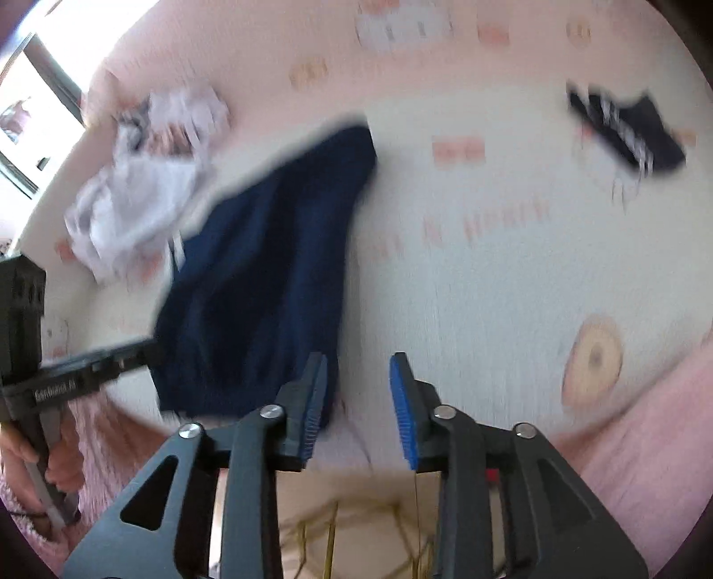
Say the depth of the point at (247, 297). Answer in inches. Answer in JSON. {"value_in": 8.0}
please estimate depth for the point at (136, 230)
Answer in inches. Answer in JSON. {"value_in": 12.0}
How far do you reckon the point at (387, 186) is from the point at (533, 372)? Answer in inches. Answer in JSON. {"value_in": 7.7}
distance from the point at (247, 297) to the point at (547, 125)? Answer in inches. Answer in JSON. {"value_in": 14.5}
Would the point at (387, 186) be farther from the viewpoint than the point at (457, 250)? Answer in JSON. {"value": true}
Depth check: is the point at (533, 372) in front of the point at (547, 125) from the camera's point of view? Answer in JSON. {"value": true}
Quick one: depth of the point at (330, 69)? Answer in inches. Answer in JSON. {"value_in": 14.2}
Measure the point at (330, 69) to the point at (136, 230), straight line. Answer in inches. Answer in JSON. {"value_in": 16.3}
